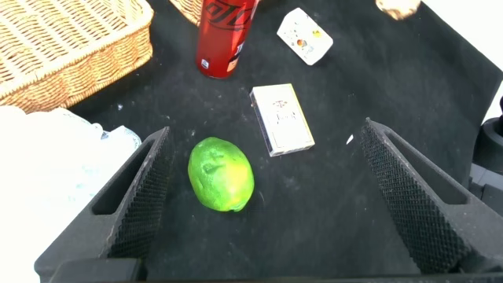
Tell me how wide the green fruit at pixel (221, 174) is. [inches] 2.5 inches
